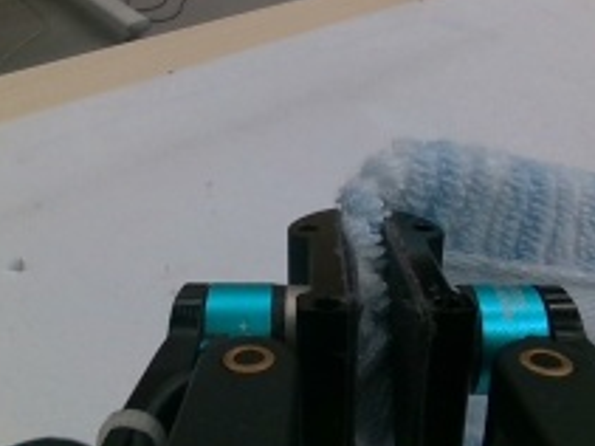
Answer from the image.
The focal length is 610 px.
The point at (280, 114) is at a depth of 31 centimetres.
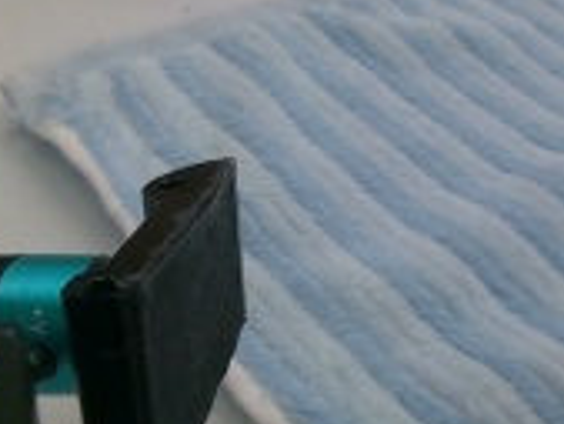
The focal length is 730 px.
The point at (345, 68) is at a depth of 23 centimetres.
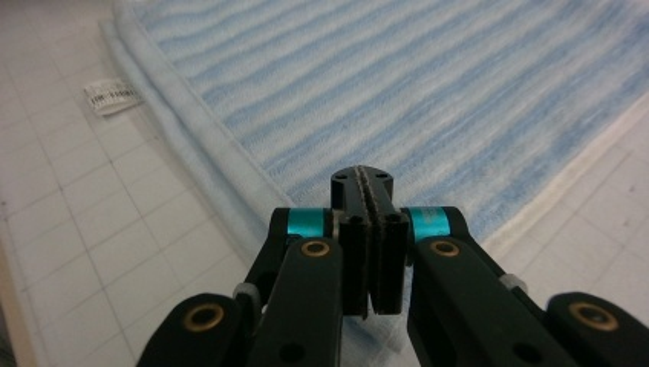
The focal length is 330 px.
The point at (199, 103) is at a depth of 18 centimetres.
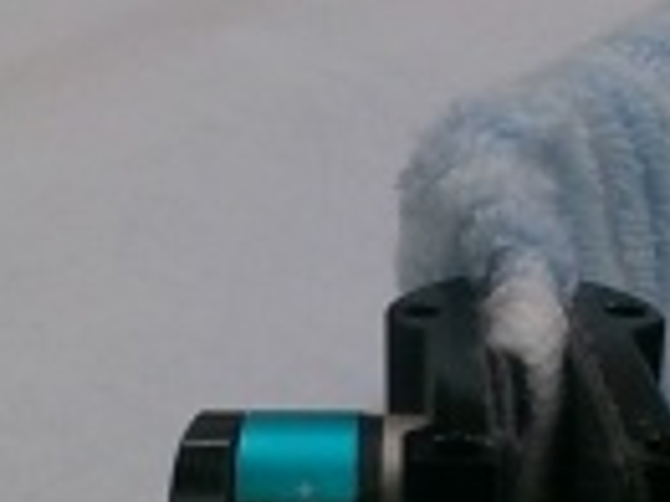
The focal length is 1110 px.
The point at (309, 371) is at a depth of 23 centimetres.
